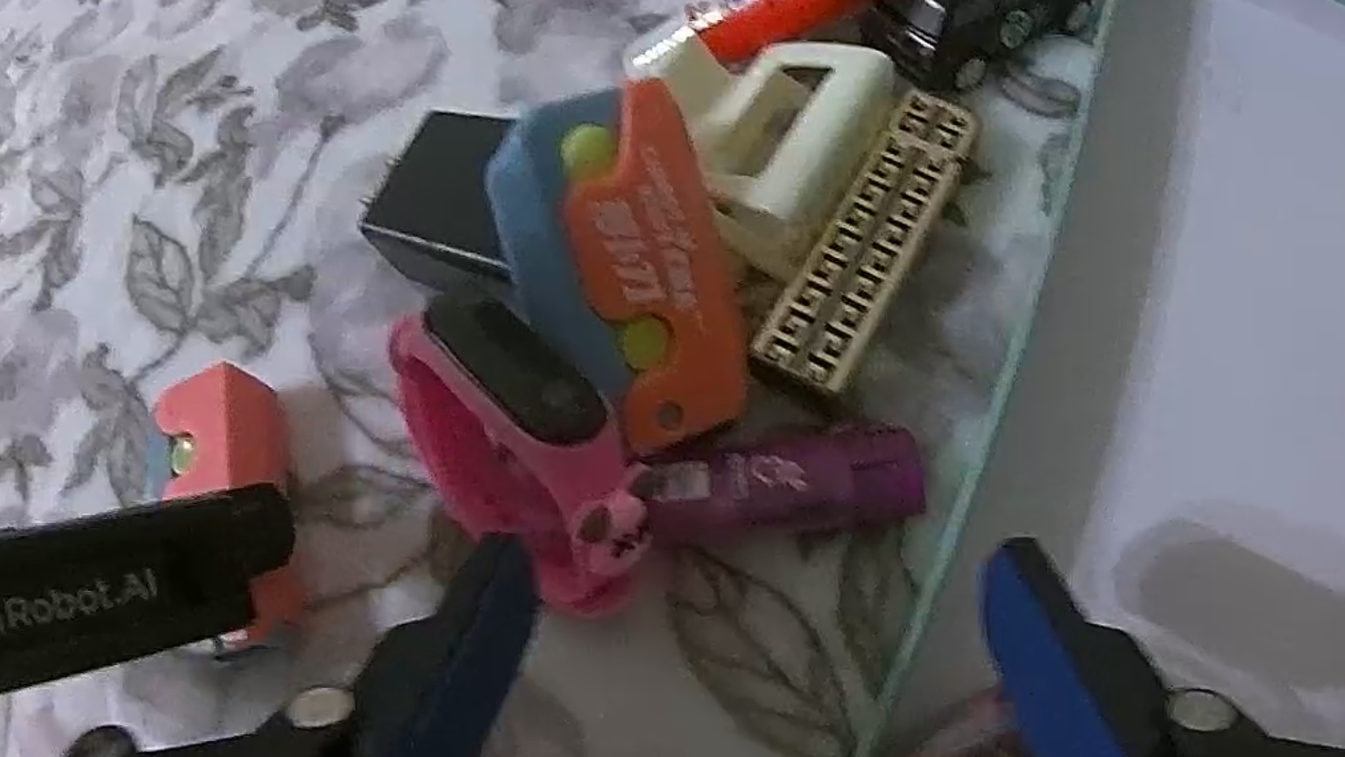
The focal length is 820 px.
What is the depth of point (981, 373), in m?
0.174
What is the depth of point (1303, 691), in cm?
13.2
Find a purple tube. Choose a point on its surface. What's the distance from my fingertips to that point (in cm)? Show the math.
Where the fingertips would meet: at (757, 553), depth: about 12.9 cm
Purple tube: at (814, 480), depth: about 15.6 cm
Forward = object depth - fingertip depth = 15.6 - 12.9 = 2.7 cm
Right of the fingertips: about 1.1 cm
Down from the fingertips: about -0.7 cm
Distance = sqrt(forward^2 + right^2 + down^2) = sqrt(2.7^2 + 1.1^2 + (-0.7)^2) = 3.0 cm
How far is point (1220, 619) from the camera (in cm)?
14.3
